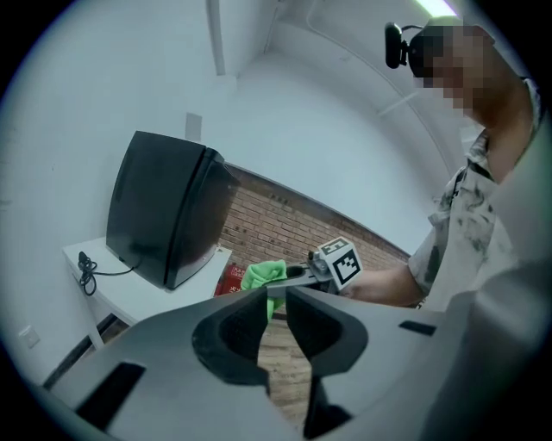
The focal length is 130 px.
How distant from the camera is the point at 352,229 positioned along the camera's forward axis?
4.876 ft

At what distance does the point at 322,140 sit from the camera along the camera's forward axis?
3.869ft

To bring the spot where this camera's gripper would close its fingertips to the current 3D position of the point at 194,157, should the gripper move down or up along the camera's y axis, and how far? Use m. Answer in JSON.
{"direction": "up", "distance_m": 0.237}

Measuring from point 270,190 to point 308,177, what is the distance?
387 mm

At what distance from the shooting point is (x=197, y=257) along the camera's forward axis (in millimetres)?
489

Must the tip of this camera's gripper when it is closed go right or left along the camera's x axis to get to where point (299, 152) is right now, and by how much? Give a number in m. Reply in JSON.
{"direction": "right", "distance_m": 0.218}

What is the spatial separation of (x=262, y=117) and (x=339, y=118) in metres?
0.904

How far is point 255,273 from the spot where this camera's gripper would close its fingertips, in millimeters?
149

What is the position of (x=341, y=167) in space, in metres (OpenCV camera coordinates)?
(0.693, -0.569, 1.249)

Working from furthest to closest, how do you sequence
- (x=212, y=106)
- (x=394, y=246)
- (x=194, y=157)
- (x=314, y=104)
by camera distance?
(x=394, y=246) > (x=314, y=104) > (x=212, y=106) > (x=194, y=157)

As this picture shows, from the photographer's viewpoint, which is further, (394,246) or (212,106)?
(394,246)

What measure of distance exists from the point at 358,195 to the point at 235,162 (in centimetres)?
132.7

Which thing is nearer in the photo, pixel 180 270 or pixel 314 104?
pixel 180 270

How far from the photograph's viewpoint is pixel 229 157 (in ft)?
3.369

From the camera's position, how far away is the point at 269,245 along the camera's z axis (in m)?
1.307

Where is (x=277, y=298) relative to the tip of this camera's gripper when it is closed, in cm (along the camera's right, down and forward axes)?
(-0.5, 9.5, 11.8)

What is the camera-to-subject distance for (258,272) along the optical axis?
0.242 metres

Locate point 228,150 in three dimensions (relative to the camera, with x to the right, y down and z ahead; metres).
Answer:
(-0.408, -0.616, 1.019)

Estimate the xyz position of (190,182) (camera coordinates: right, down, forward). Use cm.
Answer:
(-24.2, -11.0, 32.3)

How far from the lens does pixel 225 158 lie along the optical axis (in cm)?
101.9

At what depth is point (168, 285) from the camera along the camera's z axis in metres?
0.343

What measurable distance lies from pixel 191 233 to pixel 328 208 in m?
1.221

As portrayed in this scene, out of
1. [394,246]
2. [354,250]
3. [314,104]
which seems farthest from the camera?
[394,246]

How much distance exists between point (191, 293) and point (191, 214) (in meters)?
0.300

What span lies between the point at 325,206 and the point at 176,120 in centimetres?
148.0

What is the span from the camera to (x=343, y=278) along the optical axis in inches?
8.28

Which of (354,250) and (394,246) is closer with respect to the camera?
(354,250)
